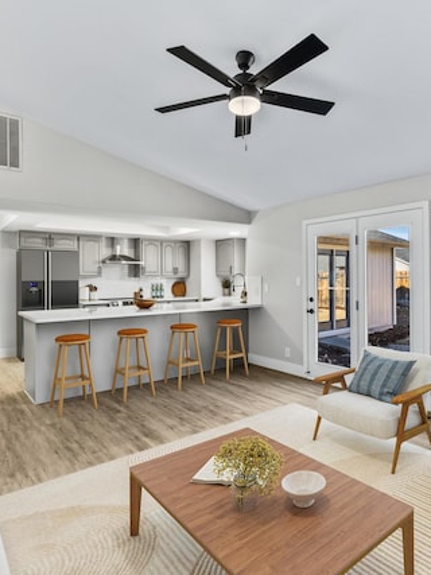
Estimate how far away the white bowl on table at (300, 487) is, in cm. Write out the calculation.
Endpoints: (280, 485), (326, 485)
Real span ≈ 20.5 cm
Span in the image = 326 − 280 = 46 px
Focal length ≈ 400 px
Distance from the camera = focal length × real span / span in the image = 400 × 20.5 / 46 = 178.3 cm
